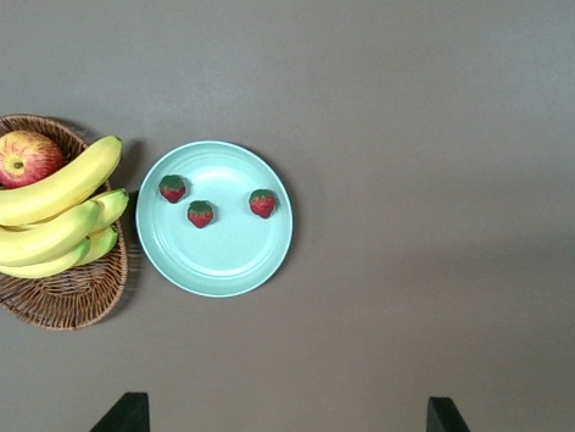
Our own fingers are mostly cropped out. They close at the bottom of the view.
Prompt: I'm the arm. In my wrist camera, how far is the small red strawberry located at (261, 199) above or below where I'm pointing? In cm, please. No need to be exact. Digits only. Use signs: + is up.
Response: 8

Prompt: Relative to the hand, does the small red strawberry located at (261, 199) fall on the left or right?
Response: left

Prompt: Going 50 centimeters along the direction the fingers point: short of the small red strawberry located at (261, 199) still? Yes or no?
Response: No

